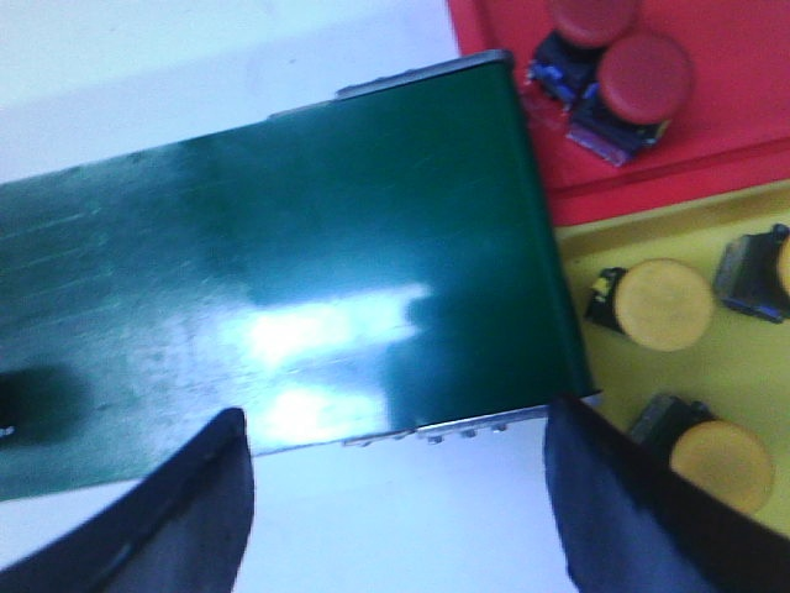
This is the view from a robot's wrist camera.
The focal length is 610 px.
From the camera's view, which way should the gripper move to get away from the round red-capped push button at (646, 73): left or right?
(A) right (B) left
B
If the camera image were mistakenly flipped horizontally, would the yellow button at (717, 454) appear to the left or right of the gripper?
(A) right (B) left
B
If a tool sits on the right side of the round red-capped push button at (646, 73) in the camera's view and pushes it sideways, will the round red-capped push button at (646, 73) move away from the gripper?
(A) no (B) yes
A
